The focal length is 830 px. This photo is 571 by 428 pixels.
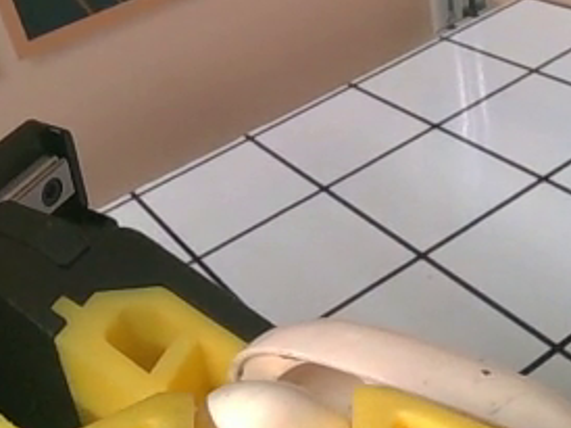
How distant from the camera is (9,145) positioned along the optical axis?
16.3 cm

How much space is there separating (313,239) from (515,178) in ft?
0.44

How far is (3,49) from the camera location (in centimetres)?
58.8

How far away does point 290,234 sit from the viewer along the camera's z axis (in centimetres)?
52.9

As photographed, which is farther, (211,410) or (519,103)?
(519,103)

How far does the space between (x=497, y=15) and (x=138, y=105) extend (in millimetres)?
324

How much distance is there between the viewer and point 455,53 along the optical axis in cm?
68.0

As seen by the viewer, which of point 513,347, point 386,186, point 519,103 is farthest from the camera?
point 519,103

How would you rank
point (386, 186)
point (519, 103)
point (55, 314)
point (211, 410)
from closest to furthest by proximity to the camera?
1. point (211, 410)
2. point (55, 314)
3. point (386, 186)
4. point (519, 103)

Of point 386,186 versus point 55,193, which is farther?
point 386,186

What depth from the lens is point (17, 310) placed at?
0.429 feet

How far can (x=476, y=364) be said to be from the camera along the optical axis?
10.8 centimetres

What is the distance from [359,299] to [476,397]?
0.37 metres

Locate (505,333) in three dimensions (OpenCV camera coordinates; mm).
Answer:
(111, 59, 429)

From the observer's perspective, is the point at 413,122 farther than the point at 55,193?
Yes

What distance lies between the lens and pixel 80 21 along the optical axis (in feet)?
2.00

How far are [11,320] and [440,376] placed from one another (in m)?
0.07

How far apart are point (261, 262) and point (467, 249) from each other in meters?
0.12

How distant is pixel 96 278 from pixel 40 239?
0.01 m

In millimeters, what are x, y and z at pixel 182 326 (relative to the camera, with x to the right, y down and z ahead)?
(-17, 18, 135)

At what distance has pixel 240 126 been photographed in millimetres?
722

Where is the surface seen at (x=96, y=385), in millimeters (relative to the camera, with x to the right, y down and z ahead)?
(-29, 26, 127)

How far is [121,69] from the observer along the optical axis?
644 millimetres
